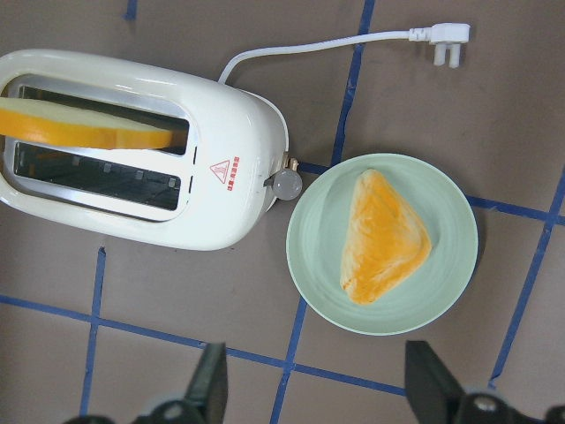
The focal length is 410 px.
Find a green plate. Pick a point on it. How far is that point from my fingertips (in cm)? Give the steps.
Where the fingertips would meet: pixel (314, 360), depth ≈ 16.0 cm
Green plate: pixel (433, 289), depth ≈ 44.7 cm
Ahead = object depth − fingertip depth = 44.7 − 16.0 = 28.7 cm
Right of the fingertips ≈ 15.0 cm
Down from the fingertips ≈ 2.6 cm
Distance = √(ahead² + right² + down²) = √(28.7² + 15.0² + 2.6²) = 32.5 cm
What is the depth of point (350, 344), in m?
0.48
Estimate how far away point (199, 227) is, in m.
0.30
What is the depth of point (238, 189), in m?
0.29
